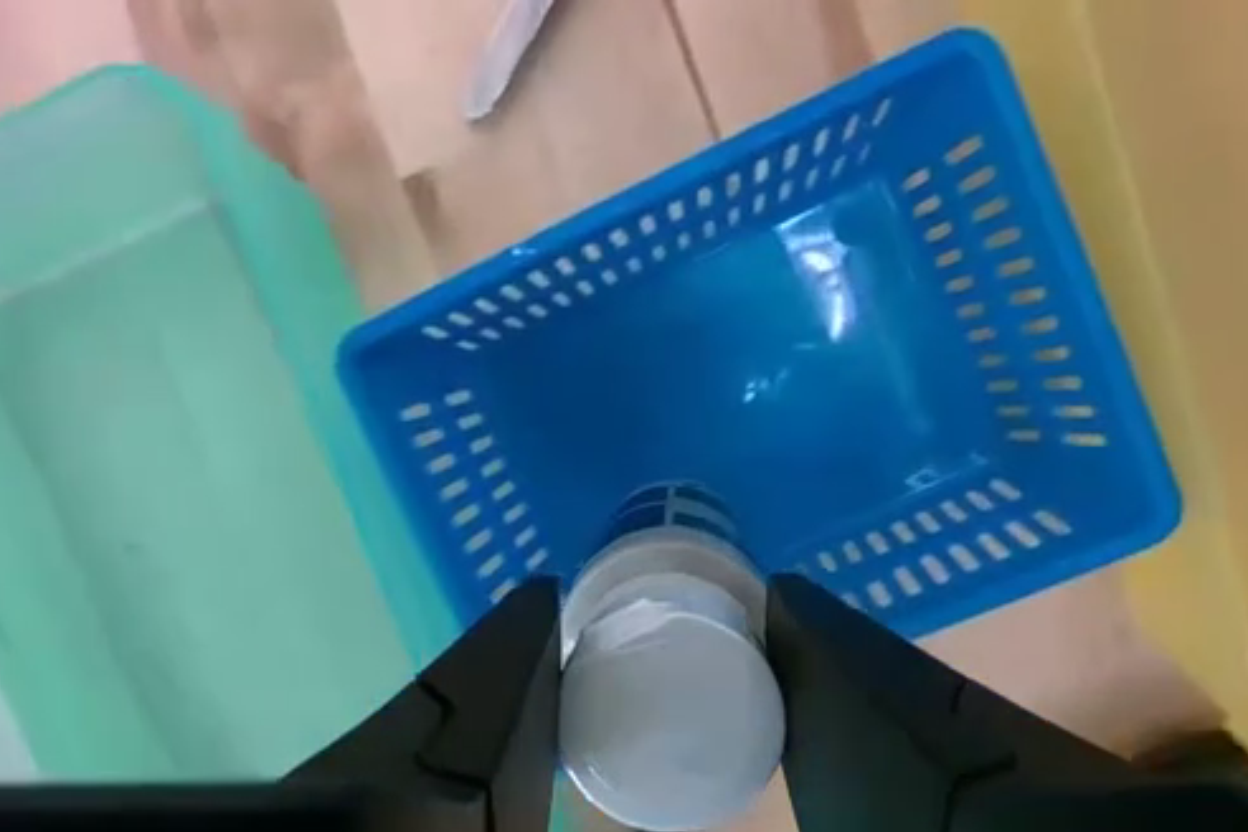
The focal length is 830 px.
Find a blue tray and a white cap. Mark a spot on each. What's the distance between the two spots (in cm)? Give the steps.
Blue tray: pixel (805, 331), depth ≈ 22.5 cm
White cap: pixel (670, 693), depth ≈ 9.0 cm
Offset in the image plane ≈ 7.9 cm
Depth offset = 22.5 − 9.0 = 13.5 cm
Straight-line distance = √(offset in the image plane² + depth offset²) = √(7.9² + 13.5²) = 15.6 cm
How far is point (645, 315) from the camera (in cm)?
22.8
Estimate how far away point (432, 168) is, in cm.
23.2
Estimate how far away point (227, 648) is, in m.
0.26
